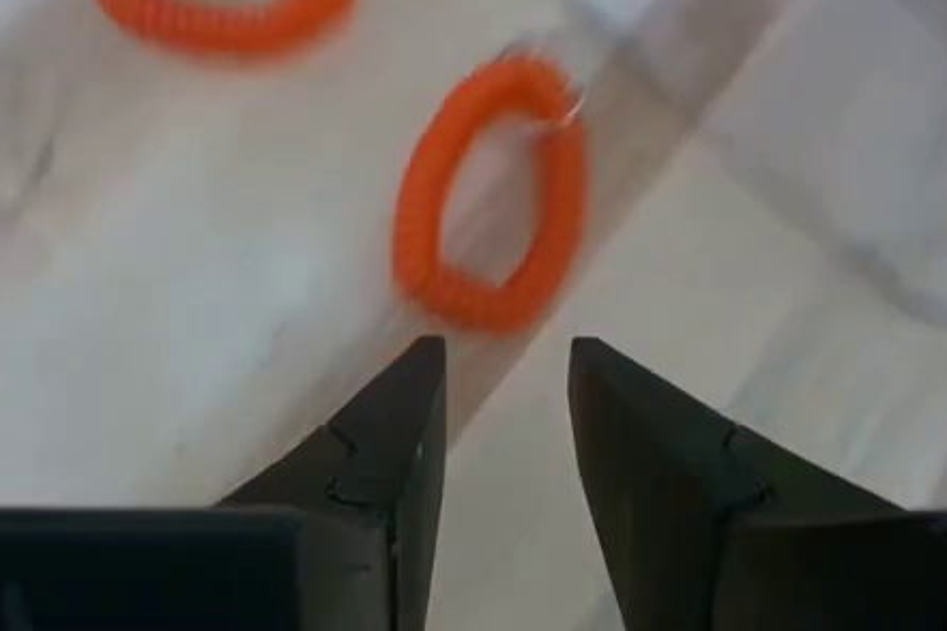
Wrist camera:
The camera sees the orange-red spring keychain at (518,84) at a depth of 16 cm.
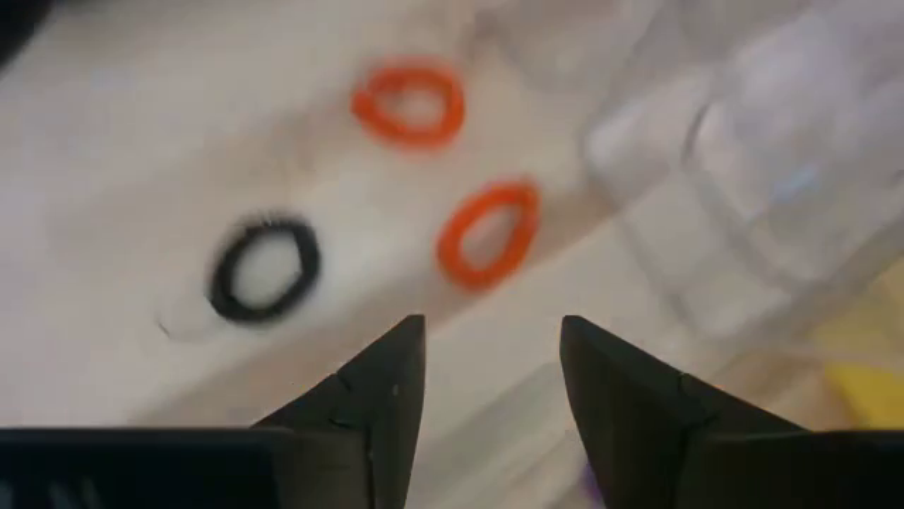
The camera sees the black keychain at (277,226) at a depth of 21 cm.
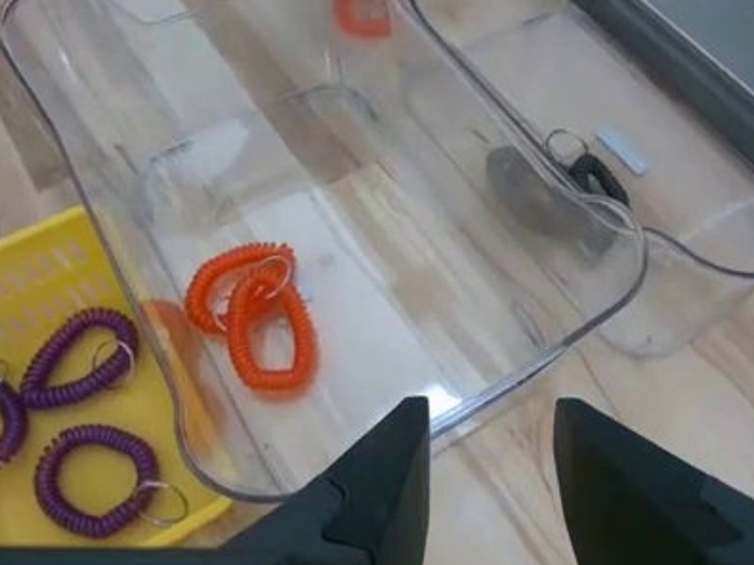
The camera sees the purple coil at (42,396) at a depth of 28 cm.
